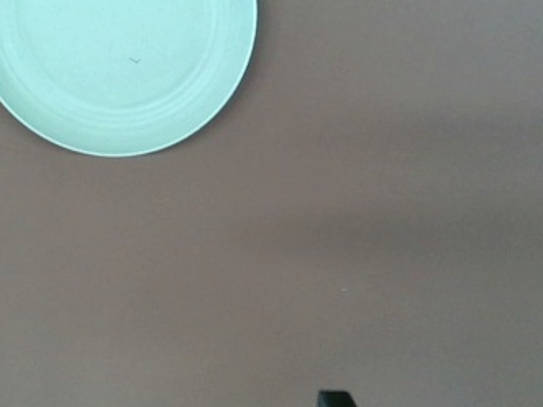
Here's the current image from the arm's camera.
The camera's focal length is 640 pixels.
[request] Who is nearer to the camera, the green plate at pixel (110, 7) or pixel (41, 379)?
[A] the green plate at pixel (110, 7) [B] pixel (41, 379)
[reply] A
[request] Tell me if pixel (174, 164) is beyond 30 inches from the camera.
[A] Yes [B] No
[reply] B
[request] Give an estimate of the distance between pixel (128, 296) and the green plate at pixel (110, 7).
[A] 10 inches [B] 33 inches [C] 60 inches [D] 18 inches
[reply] A
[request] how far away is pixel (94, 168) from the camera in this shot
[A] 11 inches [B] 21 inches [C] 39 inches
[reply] B
